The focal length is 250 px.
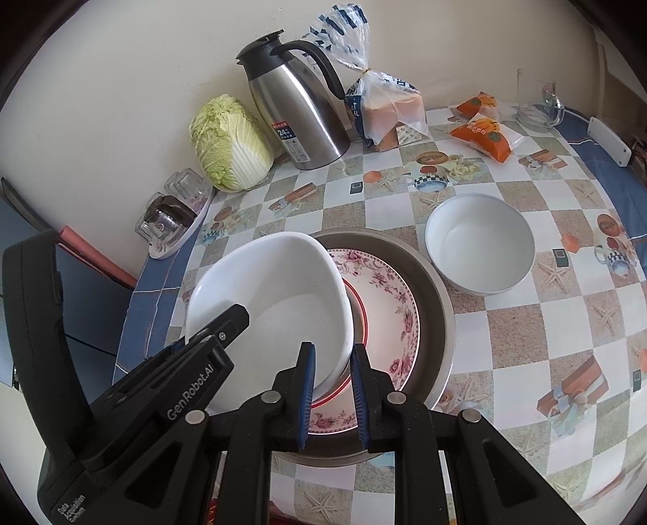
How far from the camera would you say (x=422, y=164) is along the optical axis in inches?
13.34

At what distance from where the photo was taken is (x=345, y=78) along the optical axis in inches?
12.47

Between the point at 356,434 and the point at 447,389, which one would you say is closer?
the point at 356,434

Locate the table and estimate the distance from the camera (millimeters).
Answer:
(526, 364), 177 millimeters

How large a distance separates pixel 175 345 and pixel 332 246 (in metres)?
0.18

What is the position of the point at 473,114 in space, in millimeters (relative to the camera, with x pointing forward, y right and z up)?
(325, 274, 323)

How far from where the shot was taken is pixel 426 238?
22.1 centimetres

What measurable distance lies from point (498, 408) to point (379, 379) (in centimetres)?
18.3

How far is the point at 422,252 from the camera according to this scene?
279mm

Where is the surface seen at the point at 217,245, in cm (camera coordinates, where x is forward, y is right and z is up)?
(45.7, -22.0, 7.8)

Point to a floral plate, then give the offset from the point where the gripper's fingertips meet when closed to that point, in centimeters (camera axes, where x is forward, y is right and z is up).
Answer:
(392, 307), offset (9.8, 6.0, 1.5)

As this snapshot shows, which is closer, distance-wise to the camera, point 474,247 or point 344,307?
point 344,307

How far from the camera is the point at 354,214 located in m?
0.35

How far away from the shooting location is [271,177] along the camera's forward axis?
49.6 centimetres

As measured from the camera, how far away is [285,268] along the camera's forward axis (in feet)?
0.55

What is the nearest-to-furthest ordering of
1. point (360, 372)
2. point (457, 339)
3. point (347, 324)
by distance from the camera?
point (360, 372) → point (347, 324) → point (457, 339)

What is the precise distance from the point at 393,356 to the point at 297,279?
4.35 inches

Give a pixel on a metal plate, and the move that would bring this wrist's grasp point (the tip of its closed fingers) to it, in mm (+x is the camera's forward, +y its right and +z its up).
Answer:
[439,307], offset (62, 91, 18)

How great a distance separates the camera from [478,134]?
0.917 ft

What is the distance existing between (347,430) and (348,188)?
1.107 ft
